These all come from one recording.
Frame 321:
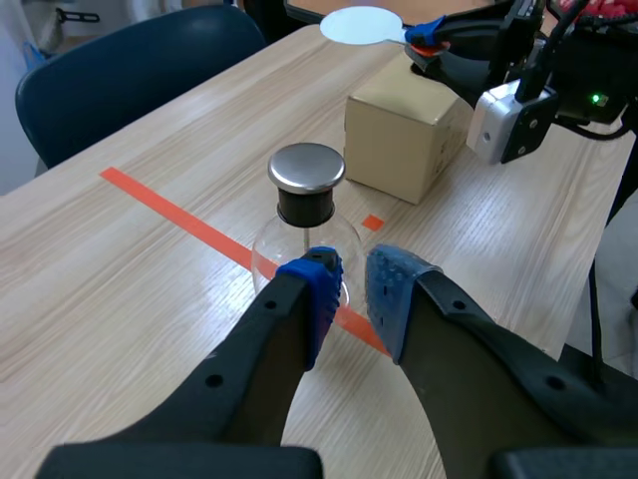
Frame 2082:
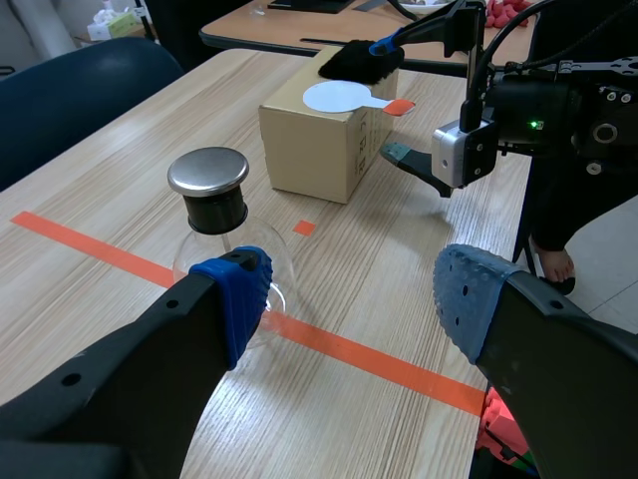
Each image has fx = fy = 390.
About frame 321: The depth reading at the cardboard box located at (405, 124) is 14.9 inches.
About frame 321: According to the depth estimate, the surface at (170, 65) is 24.7 inches from the camera.
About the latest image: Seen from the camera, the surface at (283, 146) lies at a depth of 16.5 inches.
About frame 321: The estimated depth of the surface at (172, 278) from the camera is 15.1 inches.
